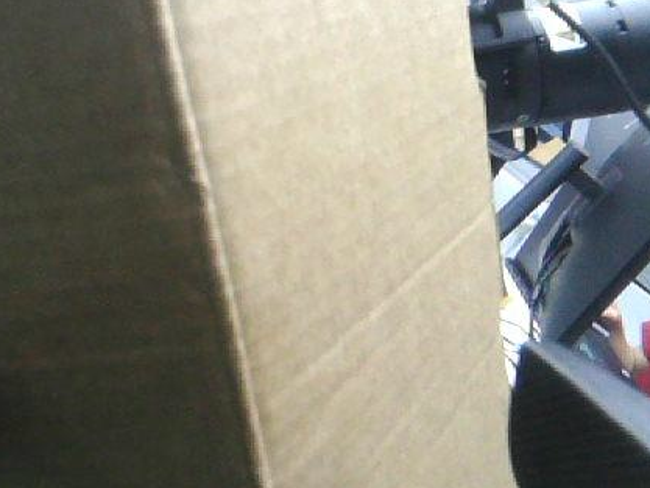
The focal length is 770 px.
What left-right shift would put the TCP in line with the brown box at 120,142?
16 millimetres to the left
